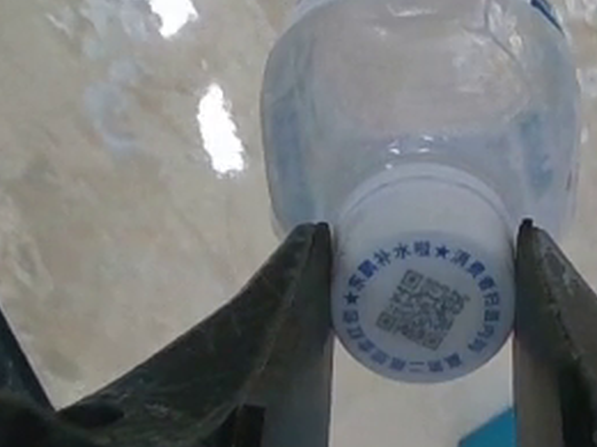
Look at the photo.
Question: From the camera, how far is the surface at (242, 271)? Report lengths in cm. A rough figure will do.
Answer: Maybe 41 cm.

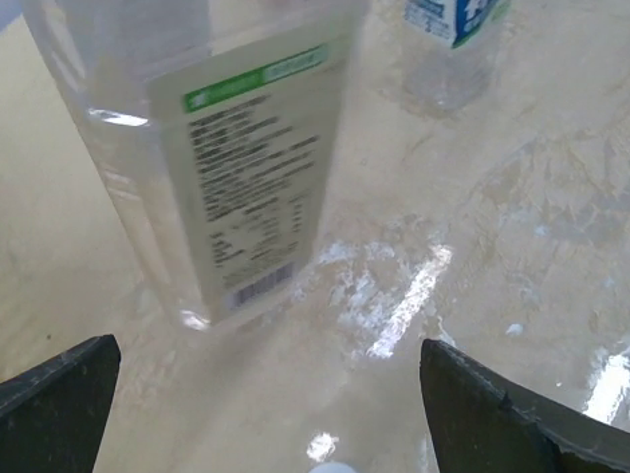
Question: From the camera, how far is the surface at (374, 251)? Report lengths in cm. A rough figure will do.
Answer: Maybe 38 cm.

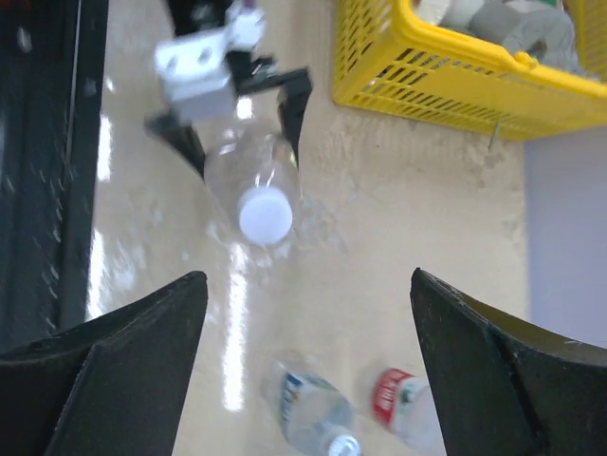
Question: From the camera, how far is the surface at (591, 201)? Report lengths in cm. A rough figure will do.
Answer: Maybe 59 cm.

